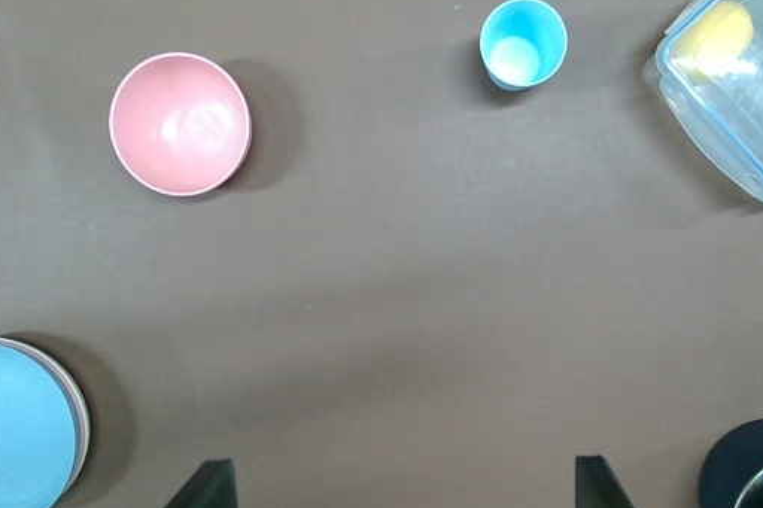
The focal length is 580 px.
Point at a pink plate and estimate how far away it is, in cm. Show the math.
Position in the image: (179, 119)
Edge pixels: (131, 173), (228, 76)
Apparent size = √((228 - 131)² + (173 - 76)²) = 137 px
Real size ≈ 13.5 cm
Depth = focal length × real size / apparent size = 580 × 13.5 / 137 = 57.2 cm
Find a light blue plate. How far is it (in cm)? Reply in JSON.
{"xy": [20, 416], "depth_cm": 61.3}
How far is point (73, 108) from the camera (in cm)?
60.3
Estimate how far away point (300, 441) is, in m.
0.630
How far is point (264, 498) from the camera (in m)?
0.637
